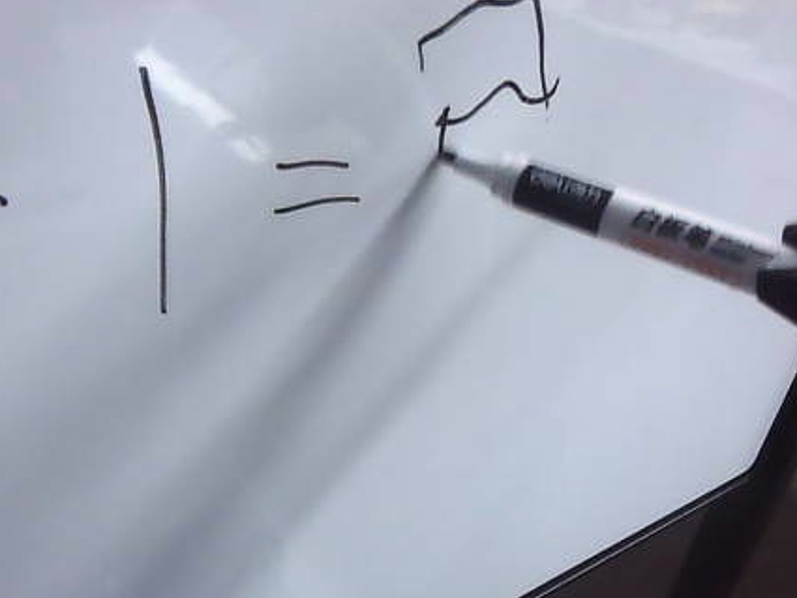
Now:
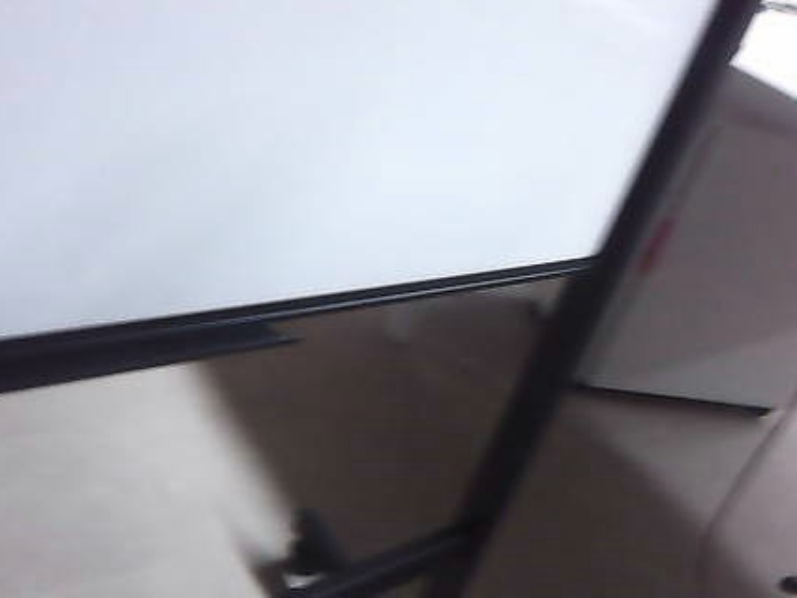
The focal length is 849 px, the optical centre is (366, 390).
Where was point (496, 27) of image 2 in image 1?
[607, 373]
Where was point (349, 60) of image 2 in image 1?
[445, 477]
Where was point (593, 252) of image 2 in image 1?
[751, 464]
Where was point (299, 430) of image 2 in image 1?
hidden
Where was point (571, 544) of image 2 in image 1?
out of view
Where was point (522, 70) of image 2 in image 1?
[644, 386]
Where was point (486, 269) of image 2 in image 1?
[629, 537]
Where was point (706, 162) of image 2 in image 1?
out of view
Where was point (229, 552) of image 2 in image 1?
out of view
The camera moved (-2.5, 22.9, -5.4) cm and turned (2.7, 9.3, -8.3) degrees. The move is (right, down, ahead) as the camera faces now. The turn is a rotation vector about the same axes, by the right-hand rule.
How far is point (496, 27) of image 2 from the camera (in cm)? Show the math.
Same point in image 1: (607, 373)
Lens distortion: small
With the camera's turn undone = (607, 373) rotated by (-2.7, -9.3, 8.3) degrees = (461, 437)
Disparity in y = 437 - 27 = 410 px
Pixels from centre = 437 - 390 = 47 px
Depth = (focal length · move down - pixels from centre · move ahead) / disparity = (849 · 22.9 - 47 · (-5.4)) / 410 = (19442.1 - (-253.8)) / 410 = 19695.9 / 410 = 48.0 cm
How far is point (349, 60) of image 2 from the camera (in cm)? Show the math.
Same point in image 1: (445, 477)
Lens distortion: small
With the camera's turn undone = (445, 477) rotated by (-2.7, -9.3, 8.3) degrees = (291, 518)
Disparity in y = 518 - 60 = 458 px
Pixels from centre = 518 - 390 = 128 px
Depth = (focal length · move down - pixels from centre · move ahead) / disparity = (849 · 22.9 - 128 · (-5.4)) / 458 = (19442.1 - (-691.2)) / 458 = 20133.3 / 458 = 44.0 cm
